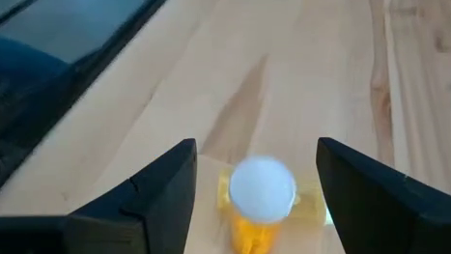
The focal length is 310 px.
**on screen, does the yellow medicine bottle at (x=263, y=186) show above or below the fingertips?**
below

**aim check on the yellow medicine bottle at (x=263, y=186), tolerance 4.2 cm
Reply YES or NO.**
YES

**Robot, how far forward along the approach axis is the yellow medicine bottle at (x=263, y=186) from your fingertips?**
~7 mm

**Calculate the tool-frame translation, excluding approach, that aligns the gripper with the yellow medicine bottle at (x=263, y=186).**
2 mm right, 20 mm down

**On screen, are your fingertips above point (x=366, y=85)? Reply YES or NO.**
NO

